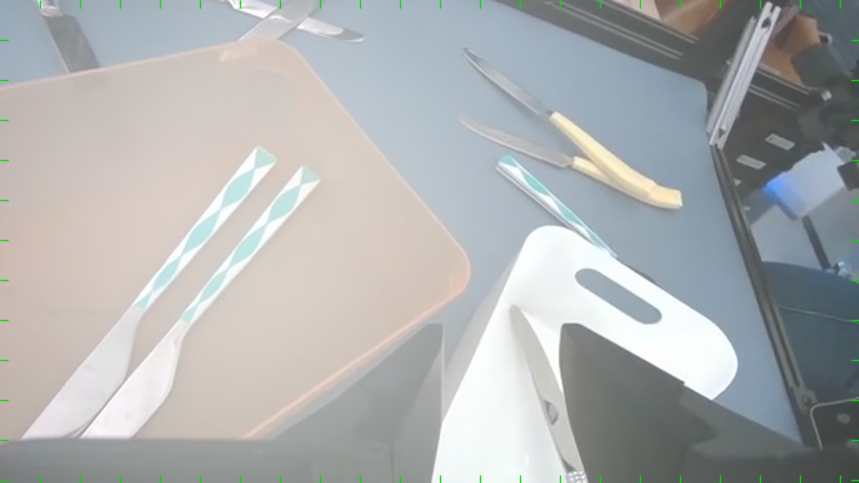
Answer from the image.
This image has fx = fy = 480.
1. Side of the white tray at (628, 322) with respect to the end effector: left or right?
right
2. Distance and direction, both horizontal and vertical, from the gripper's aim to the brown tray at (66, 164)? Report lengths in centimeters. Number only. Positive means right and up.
-20.8, 1.8
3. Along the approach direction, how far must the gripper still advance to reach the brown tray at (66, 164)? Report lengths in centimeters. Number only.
14.6
